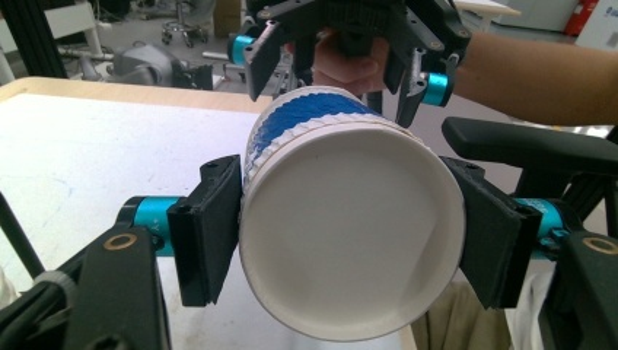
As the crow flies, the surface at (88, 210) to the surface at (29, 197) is 62 millimeters.
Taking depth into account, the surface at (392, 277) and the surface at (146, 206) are 68 millimeters apart.
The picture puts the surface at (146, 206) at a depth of 80 millimeters.
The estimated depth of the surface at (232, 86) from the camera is 2049 millimeters.
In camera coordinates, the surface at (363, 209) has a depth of 82 millimeters.
